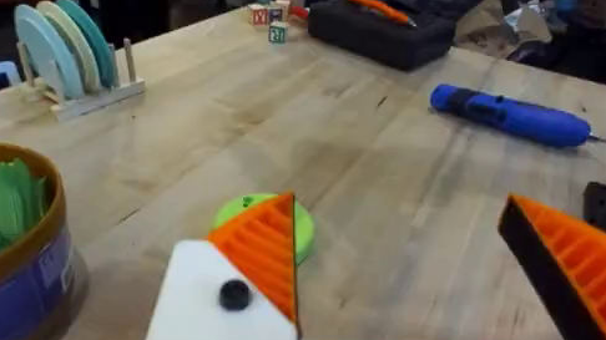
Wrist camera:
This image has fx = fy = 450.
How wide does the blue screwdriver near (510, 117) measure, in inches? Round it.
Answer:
About 2 inches across.
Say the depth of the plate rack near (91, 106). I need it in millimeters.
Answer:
Close to 569 millimeters.
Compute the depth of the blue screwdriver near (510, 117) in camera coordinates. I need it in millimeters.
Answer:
Maybe 606 millimeters.
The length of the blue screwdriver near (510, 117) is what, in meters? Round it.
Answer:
My estimate is 0.24 meters.
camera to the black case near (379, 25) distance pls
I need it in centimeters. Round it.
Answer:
It's 79 centimeters away.
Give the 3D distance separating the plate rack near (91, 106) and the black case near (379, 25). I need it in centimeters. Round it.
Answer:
My estimate is 50 centimeters.
